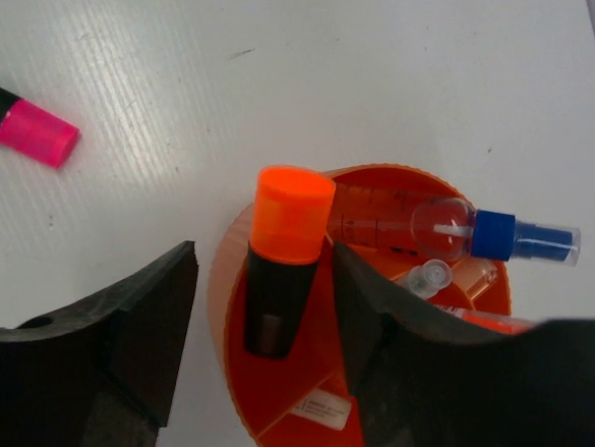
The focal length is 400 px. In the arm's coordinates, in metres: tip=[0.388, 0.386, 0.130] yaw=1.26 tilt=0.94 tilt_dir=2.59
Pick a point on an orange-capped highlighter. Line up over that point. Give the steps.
Orange-capped highlighter: pixel (293, 202)
Spot straight below the gripper: (262, 251)
Error right in the picture ≈ 0.004 m
Error up in the picture ≈ 0.018 m
Picture right, in the arm's axes = (cos(yaw), sin(yaw)) = (cos(1.26), sin(1.26)) = (0.306, 0.952)
Picture up, in the arm's axes = (-sin(yaw), cos(yaw)) = (-0.952, 0.306)
Move = error right · picture right + error up · picture up = 0.004 · (0.306, 0.952) + 0.018 · (-0.952, 0.306) = (-0.016, 0.009) m
Target = tip + move = (0.388, 0.386) + (-0.016, 0.009) = (0.372, 0.395) m
Distance to move = √((-0.016)² + 0.009²) = 0.018 m
Already lined up (within 0.02 m)? 0.018 < 0.02, so yes
